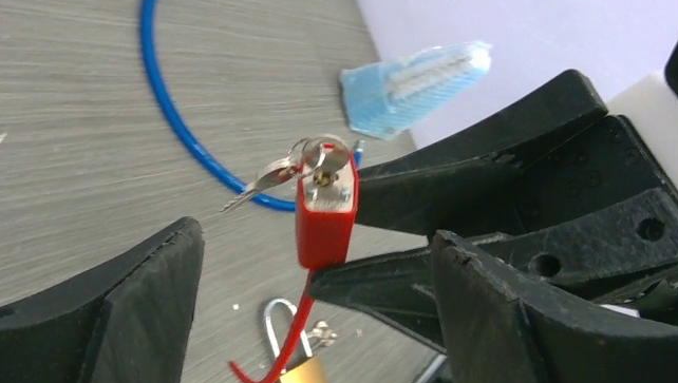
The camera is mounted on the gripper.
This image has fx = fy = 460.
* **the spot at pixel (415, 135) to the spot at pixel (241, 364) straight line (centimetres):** 59.3
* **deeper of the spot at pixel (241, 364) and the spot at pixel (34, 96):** spot at pixel (241, 364)
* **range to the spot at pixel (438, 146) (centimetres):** 18.6
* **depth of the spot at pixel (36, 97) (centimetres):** 35.7
